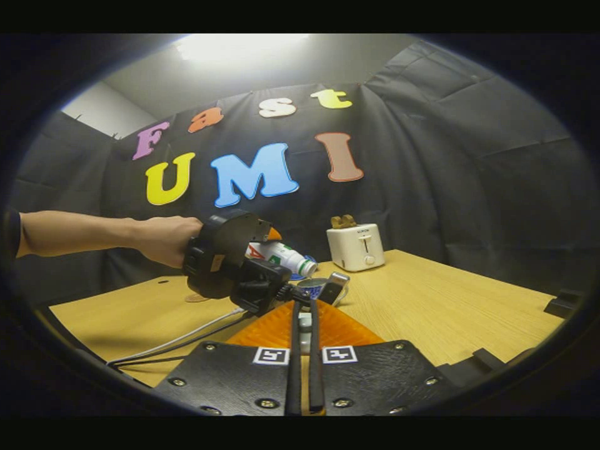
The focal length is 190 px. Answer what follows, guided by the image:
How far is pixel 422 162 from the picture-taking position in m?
0.66

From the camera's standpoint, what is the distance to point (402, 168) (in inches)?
27.23

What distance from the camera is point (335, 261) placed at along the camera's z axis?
629mm

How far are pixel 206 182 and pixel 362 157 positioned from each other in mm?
679

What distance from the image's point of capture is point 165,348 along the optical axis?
0.16 m

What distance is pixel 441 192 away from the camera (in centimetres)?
61.5

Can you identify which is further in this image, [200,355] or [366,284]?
[366,284]

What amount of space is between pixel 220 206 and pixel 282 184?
0.891ft

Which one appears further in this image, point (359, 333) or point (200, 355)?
point (359, 333)

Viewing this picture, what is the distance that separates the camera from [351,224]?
1.951 ft

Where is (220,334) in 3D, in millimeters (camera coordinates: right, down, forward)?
(-126, 195, 231)

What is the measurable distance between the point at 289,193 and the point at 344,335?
2.215 ft

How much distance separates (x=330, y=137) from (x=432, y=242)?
2.206 feet

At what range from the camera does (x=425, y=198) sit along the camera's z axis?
66.1 cm

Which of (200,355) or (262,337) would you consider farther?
(262,337)

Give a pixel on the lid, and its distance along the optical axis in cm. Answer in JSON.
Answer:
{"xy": [304, 322], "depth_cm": 10.4}

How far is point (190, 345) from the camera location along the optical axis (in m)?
0.19

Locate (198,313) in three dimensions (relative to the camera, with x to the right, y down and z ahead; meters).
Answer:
(-0.220, 0.213, 0.320)
